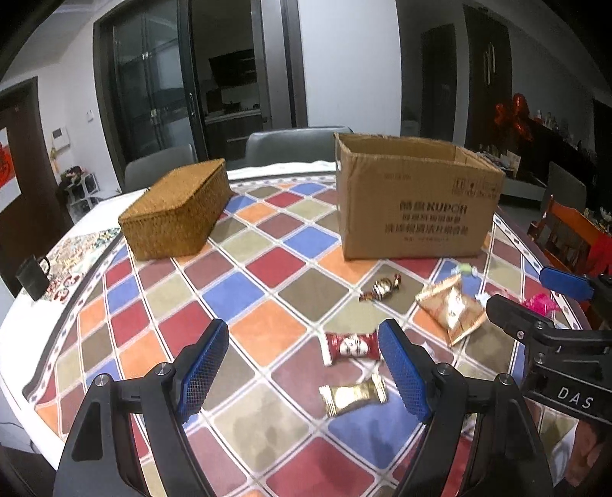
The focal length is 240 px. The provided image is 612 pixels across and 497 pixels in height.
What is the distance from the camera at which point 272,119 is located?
55.09 inches

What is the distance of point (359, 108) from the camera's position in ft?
3.77

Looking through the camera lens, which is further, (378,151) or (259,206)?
(259,206)

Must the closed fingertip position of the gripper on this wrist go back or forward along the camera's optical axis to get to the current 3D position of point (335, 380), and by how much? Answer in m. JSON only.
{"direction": "forward", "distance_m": 0.067}

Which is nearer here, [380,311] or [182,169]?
[380,311]

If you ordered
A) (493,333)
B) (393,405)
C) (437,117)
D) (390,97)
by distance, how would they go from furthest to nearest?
(437,117) > (390,97) > (493,333) > (393,405)

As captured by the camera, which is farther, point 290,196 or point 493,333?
point 290,196

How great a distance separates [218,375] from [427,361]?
202mm

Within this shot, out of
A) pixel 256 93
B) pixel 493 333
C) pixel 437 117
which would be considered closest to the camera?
pixel 493 333

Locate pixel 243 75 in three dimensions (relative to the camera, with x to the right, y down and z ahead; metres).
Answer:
(-0.863, -2.679, 2.567)

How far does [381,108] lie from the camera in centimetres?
114.0

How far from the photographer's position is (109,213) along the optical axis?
0.60 metres

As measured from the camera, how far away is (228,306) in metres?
0.28

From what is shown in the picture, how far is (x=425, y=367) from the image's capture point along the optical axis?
0.07 meters

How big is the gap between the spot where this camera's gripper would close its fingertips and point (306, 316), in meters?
0.13

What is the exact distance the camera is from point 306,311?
0.27m

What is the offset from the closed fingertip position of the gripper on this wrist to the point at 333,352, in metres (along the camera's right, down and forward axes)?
(0.029, 0.052, 0.078)

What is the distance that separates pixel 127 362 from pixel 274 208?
376 millimetres

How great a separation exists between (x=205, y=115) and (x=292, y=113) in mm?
2621

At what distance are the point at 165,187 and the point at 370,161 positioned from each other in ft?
1.25

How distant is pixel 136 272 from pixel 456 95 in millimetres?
3051

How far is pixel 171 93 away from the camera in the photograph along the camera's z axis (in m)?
1.12

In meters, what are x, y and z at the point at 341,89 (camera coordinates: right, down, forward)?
(0.219, -0.979, 1.081)

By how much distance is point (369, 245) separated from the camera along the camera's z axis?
0.990ft

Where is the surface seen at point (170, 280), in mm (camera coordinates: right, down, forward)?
(-204, 32, 319)

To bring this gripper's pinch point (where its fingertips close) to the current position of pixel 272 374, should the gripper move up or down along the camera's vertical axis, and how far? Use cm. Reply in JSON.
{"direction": "down", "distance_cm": 7.5}

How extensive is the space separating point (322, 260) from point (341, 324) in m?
0.11
